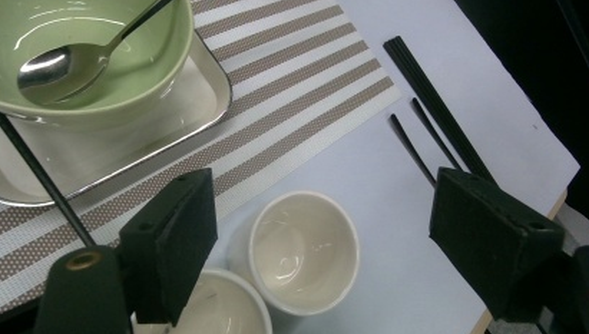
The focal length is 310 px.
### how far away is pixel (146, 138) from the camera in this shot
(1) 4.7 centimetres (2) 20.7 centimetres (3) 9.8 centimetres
2

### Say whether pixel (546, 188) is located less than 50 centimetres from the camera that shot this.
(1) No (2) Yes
2

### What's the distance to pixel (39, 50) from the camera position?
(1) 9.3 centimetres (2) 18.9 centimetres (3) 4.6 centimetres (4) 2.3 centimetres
2

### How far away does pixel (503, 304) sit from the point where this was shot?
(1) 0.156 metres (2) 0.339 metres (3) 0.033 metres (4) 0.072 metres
4

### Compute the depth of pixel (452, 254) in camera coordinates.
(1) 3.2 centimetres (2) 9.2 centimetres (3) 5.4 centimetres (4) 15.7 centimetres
2

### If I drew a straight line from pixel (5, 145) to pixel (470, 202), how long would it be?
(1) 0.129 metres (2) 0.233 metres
2

